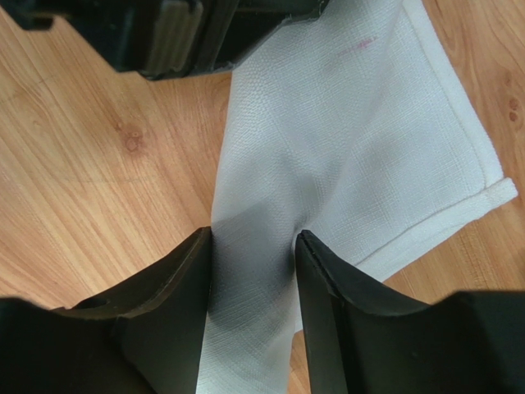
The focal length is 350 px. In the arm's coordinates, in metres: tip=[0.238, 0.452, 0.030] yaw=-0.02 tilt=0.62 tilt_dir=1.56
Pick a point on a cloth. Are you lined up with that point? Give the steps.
Cloth: at (359, 162)
Where the gripper would land, going straight down: (253, 236)
Offset right in the picture ≈ 0.046 m
Offset up in the picture ≈ 0.029 m
Picture right, in the arm's axes = (cos(yaw), sin(yaw)) = (cos(-0.02), sin(-0.02)) = (1.000, -0.020)
Picture up, in the arm's axes = (-sin(yaw), cos(yaw)) = (0.020, 1.000)
Move = offset right × picture right + offset up × picture up = 0.046 × (1.000, -0.020) + 0.029 × (0.020, 1.000) = (0.047, 0.028) m
Target = tip + move = (0.238, 0.452) + (0.047, 0.028) = (0.285, 0.480) m
Distance to move = √(0.047² + 0.028²) = 0.055 m
Lined up (within 0.02 m)? 0.055 ≥ 0.02, so no
